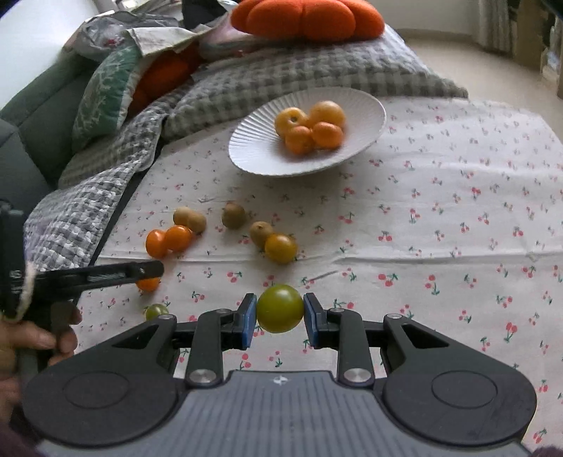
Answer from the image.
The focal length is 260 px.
the surface at (474,146) distance from viewpoint:
269 mm
camera range to the green tomato near (279,308):
127 mm
front-most of the green pillow near (105,88), the white ribbed plate near (253,148):
The white ribbed plate
the green tomato near (279,308) to the white ribbed plate near (253,148) dist:
276 mm
depth reading for the surface at (149,369):
55 mm
closer one (the surface at (174,234), the surface at (462,392)):
The surface at (462,392)
